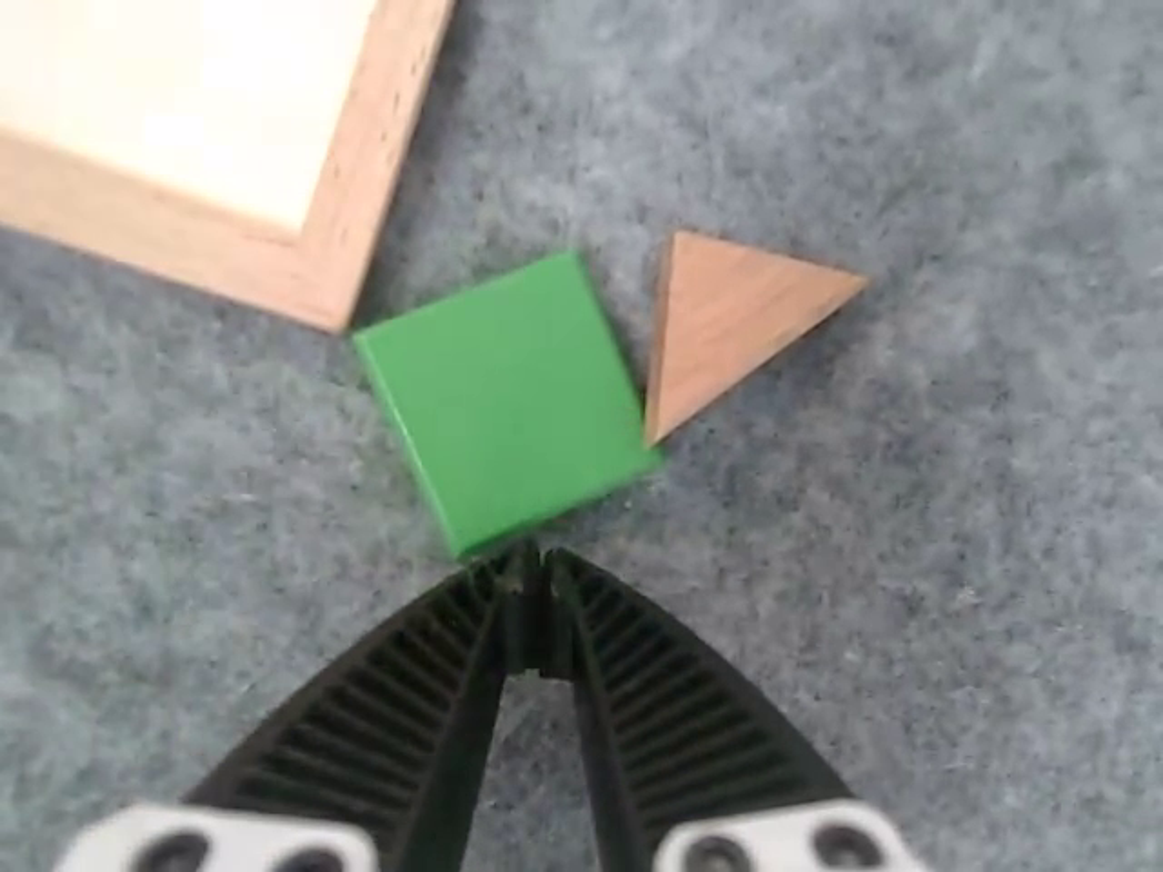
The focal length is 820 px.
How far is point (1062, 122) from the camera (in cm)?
14.5
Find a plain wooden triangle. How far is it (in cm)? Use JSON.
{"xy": [727, 309], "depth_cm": 12.6}
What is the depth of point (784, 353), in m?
0.14
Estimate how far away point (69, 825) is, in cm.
11.7
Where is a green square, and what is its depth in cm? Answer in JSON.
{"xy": [506, 402], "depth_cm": 11.9}
